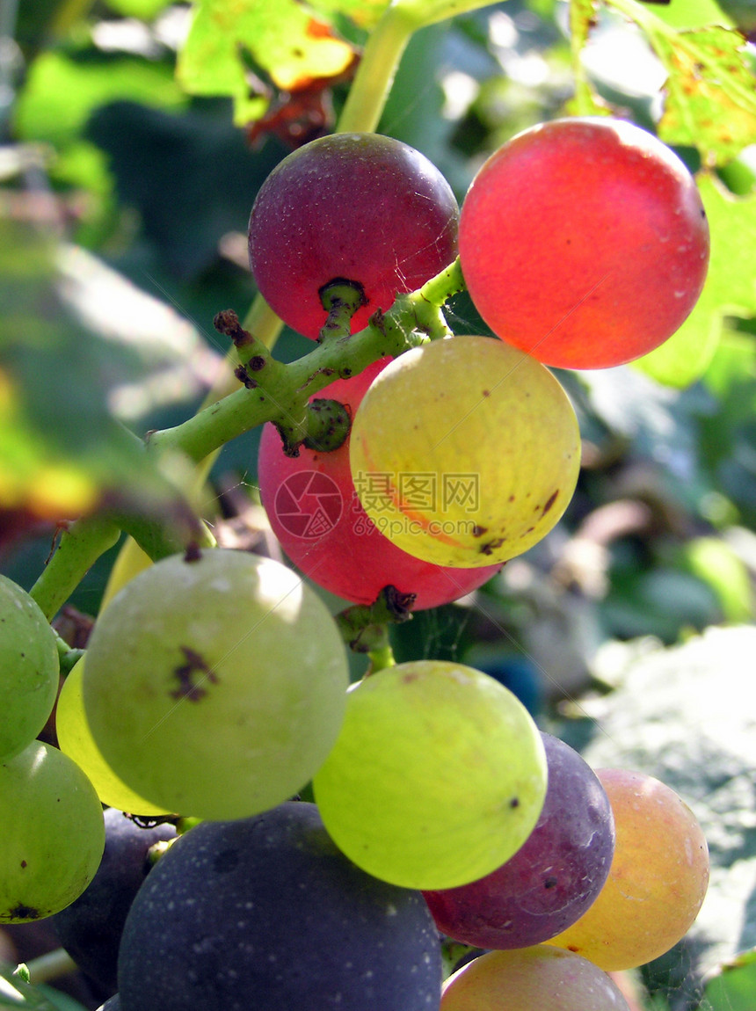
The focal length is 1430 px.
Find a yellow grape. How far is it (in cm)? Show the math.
Position in the image: (215, 683)
Endpoints: (189, 815), (242, 552)
Span in the image = √((242 - 189)² + (815 - 552)²) = 268 px
Actual span ≈ 1.7 cm
Distance = focal length × actual span / span in the image = 1430 × 1.7 / 268 = 9.1 cm
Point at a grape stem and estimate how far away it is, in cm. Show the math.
Position in the image: (245, 415)
Endpoints: (31, 591), (458, 263)
Span in the image = √((458 - 31)² + (591 - 263)²) = 538 px
Actual span ≈ 4.0 cm
Distance = focal length × actual span / span in the image = 1430 × 4.0 / 538 = 10.6 cm
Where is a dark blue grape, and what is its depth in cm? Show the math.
Position in the image: (539, 865)
Endpoints: (476, 946), (601, 787)
Span in the image = √((601 - 476)² + (946 - 787)²) = 202 px
Actual span ≈ 1.5 cm
Distance = focal length × actual span / span in the image = 1430 × 1.5 / 202 = 10.6 cm
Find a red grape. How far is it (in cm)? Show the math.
Position in the image: (583, 243)
Endpoints: (537, 127), (632, 358)
Span in the image = √((632 - 537)² + (358 - 127)²) = 250 px
Actual span ≈ 1.8 cm
Distance = focal length × actual span / span in the image = 1430 × 1.8 / 250 = 10.3 cm
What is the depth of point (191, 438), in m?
0.104
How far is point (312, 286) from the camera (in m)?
0.119
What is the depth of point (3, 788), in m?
0.105
